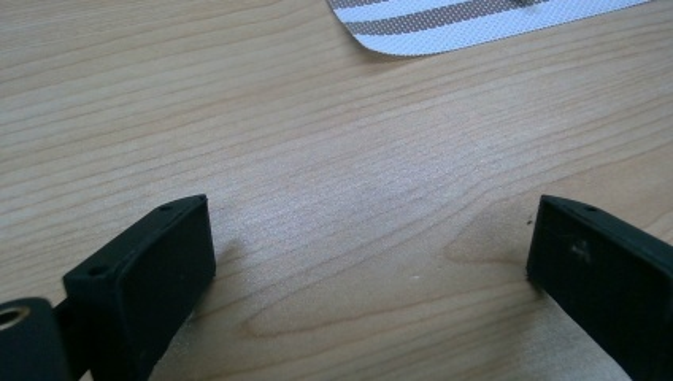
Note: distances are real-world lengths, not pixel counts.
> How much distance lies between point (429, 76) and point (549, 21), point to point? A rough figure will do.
0.06 meters
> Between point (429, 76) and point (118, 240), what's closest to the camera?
Point (118, 240)
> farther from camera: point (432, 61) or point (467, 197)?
Point (432, 61)
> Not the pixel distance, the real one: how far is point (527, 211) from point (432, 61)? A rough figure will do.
0.07 meters
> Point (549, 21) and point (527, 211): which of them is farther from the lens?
Point (549, 21)
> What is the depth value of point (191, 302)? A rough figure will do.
0.08 meters
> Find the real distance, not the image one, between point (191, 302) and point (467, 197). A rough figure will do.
0.08 meters
